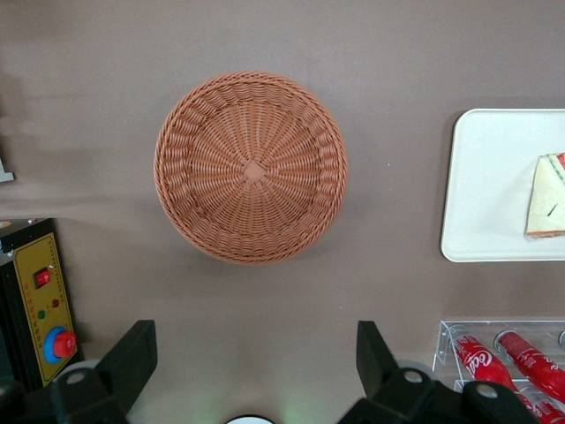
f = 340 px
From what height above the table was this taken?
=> It's 22.7 inches up.
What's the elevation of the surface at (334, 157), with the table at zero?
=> It's 1.8 inches up.
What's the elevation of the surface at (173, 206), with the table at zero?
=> It's 2.0 inches up.
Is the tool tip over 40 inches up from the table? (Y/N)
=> N
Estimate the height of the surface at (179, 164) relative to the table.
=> It's 0.9 inches up.
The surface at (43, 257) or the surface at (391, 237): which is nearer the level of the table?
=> The surface at (391, 237) is lower.
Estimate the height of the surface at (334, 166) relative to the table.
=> Its height is 1.7 inches.
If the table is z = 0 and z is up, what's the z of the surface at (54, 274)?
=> It's 1.5 inches up.
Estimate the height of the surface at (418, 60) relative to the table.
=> Its height is 0.0 inches.
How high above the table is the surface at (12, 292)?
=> Its height is 5.0 inches.
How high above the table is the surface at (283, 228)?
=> It's 0.8 inches up.
